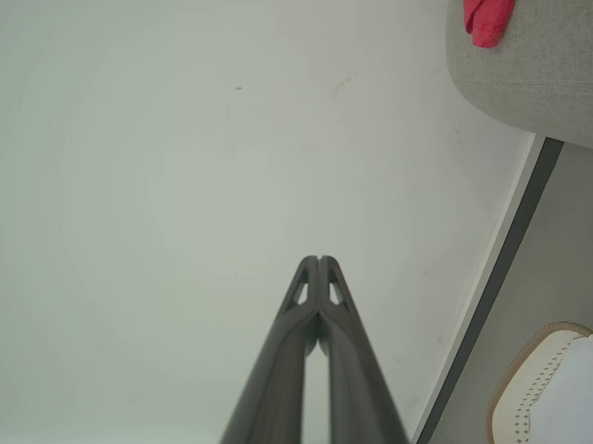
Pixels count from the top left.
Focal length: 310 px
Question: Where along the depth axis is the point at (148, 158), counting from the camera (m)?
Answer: 0.560 metres

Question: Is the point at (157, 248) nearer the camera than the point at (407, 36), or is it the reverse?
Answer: The point at (407, 36)

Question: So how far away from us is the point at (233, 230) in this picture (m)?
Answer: 0.612 metres

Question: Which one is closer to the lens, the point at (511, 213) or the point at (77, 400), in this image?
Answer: The point at (511, 213)

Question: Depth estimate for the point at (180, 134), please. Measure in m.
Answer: 0.544 metres

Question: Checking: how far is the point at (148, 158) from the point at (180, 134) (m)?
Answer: 0.075 metres

